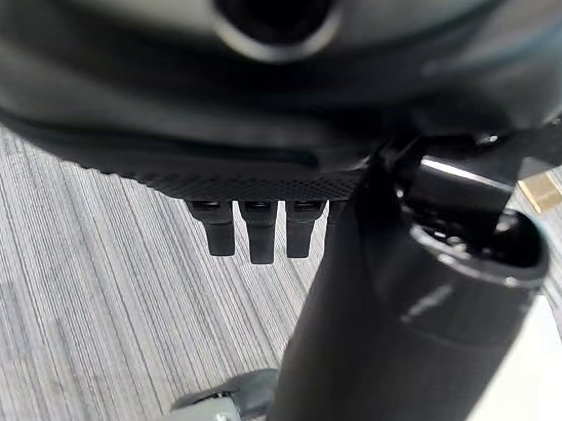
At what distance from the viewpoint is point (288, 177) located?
0.07 m

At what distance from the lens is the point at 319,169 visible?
68mm

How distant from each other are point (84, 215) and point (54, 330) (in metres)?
0.20

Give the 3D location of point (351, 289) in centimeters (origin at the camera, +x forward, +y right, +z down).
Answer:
(6.7, 1.5, 1.7)

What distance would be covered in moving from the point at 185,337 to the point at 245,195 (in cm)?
50.8

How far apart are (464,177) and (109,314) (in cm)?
59.3

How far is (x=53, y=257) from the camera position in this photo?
1.762 ft

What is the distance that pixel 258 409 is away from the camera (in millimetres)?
492

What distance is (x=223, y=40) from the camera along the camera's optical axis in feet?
0.16

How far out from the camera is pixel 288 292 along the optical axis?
56.1 cm

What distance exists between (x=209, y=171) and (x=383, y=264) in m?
0.04

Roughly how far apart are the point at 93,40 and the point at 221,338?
545 mm

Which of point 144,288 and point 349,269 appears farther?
point 144,288

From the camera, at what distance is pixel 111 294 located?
0.53m

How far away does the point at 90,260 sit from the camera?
54.2 centimetres

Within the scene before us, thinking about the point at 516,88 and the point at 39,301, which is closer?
the point at 516,88

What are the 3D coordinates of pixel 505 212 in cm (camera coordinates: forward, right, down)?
(6.2, 4.5, 0.0)

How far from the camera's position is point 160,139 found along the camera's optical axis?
0.198 ft

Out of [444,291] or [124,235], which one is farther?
[124,235]

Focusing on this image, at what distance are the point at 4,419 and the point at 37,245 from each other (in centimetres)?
27.2

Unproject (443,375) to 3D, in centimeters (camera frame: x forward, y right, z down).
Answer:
(5.9, 3.3, 3.3)
